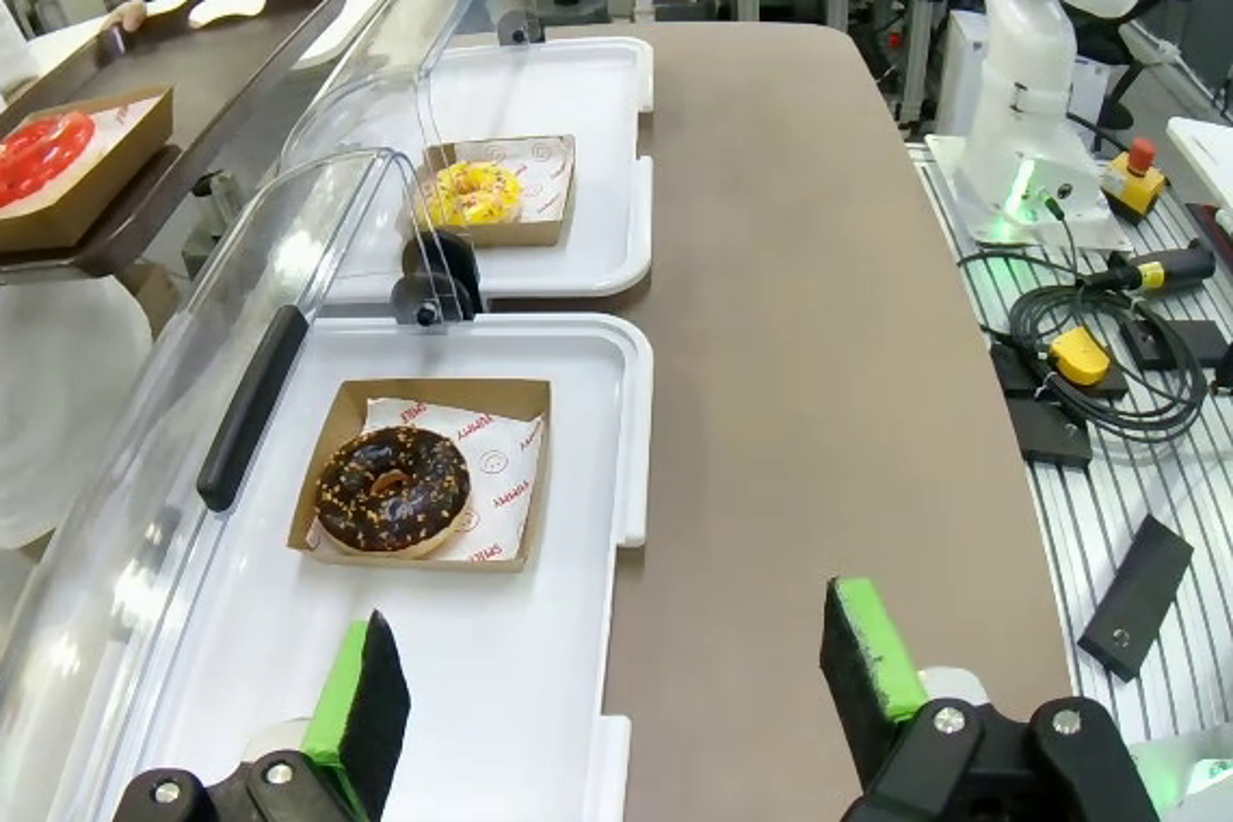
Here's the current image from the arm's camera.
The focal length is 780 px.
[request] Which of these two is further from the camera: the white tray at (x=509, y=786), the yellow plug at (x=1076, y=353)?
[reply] Depth comparison of the white tray at (x=509, y=786) and the yellow plug at (x=1076, y=353): the farther is the yellow plug.
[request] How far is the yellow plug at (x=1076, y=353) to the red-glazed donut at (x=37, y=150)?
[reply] The segment joining the yellow plug at (x=1076, y=353) and the red-glazed donut at (x=37, y=150) has a length of 856 millimeters.
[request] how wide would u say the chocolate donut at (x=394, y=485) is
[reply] The chocolate donut at (x=394, y=485) is roughly 90 millimeters across.
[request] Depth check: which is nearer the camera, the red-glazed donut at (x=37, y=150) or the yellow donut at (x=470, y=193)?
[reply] Between the yellow donut at (x=470, y=193) and the red-glazed donut at (x=37, y=150), the nearer to the camera turns out to be the red-glazed donut.
